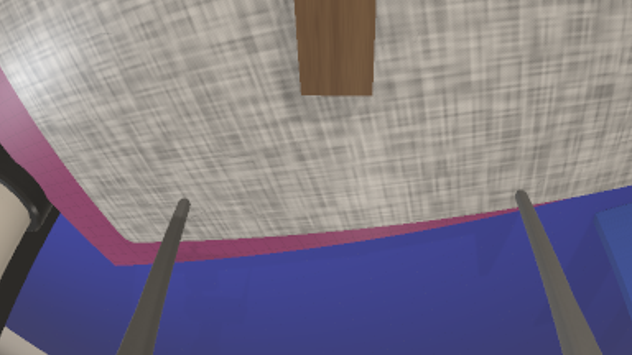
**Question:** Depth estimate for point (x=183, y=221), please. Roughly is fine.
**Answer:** The camera is 0.13 meters from point (x=183, y=221).

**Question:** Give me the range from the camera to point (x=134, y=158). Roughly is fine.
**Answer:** It's about 0.27 meters away.

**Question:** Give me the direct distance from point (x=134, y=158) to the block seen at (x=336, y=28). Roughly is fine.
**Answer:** approx 0.18 meters

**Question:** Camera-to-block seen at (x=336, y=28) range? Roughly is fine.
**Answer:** 0.17 meters or so.

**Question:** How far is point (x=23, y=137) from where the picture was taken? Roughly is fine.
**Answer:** About 0.27 meters from the camera.

